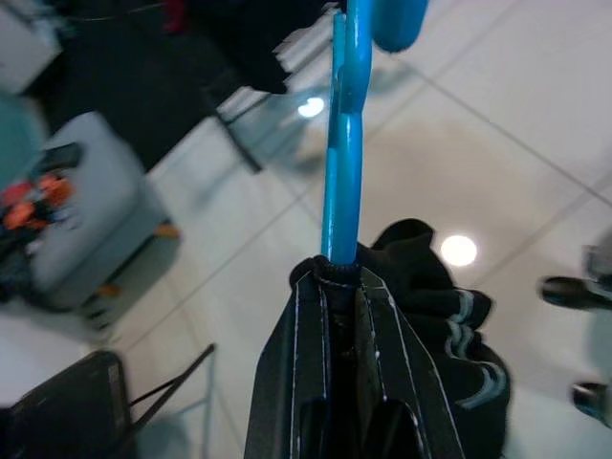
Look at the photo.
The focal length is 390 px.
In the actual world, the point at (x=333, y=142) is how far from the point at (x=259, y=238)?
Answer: 112.8 centimetres
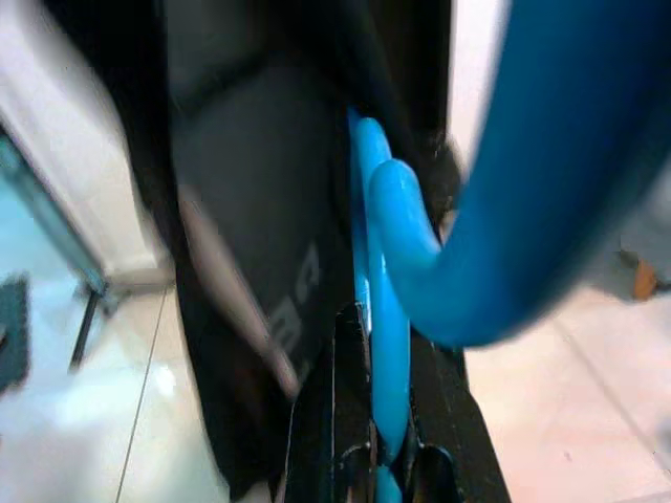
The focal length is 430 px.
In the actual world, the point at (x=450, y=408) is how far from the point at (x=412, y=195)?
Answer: 3.6 centimetres
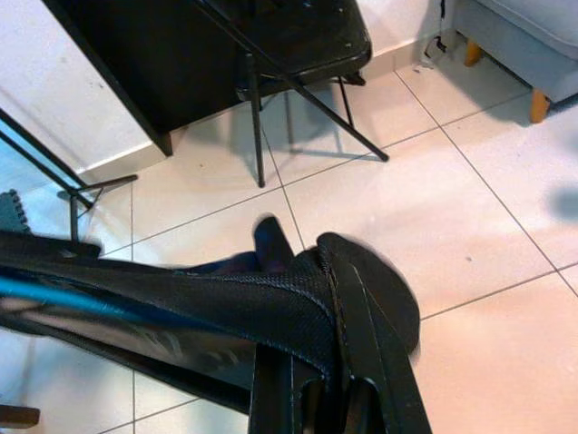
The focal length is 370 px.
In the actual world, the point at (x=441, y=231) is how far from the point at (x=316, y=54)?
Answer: 56.0 centimetres
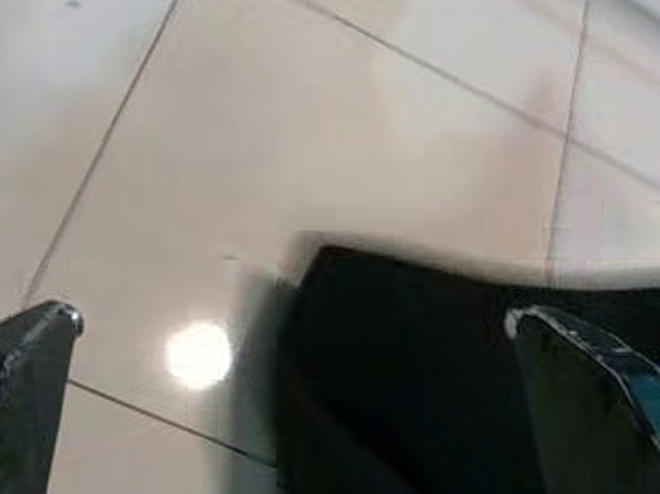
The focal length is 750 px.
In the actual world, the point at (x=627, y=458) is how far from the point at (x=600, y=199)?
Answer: 102.0 centimetres
